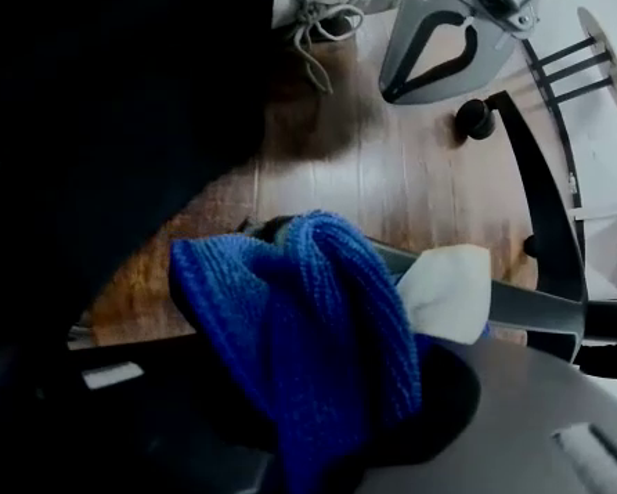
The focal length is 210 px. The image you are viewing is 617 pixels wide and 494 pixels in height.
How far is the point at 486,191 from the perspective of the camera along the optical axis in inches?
11.59

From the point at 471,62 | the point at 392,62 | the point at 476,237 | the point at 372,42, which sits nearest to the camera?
the point at 471,62

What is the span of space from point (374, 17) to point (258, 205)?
0.358m

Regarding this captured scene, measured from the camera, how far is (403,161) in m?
0.219

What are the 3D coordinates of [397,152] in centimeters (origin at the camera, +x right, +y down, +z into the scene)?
(10.5, -11.0, 21.6)

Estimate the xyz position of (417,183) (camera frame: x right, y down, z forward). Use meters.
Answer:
(0.134, -0.076, 0.227)

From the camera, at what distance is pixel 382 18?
0.673 feet

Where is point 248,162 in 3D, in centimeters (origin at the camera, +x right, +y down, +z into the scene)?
(-5.1, -6.8, 16.3)

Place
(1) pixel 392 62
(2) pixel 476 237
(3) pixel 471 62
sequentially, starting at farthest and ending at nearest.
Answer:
1. (2) pixel 476 237
2. (1) pixel 392 62
3. (3) pixel 471 62

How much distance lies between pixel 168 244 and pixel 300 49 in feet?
0.599

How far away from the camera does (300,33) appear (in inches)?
5.02

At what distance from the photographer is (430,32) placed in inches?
3.58

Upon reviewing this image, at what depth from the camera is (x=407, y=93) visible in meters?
0.130

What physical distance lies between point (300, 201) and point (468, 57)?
18.0cm

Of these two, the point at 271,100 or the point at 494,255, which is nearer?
the point at 271,100

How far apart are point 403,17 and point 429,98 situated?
0.069 meters

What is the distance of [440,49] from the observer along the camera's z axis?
0.258m

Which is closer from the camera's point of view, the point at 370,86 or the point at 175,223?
the point at 175,223

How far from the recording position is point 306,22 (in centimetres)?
12.6

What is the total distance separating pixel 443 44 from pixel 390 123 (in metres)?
0.348

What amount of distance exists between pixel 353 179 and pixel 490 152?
14.76 inches

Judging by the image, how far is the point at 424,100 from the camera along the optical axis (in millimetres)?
127

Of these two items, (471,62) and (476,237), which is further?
(476,237)
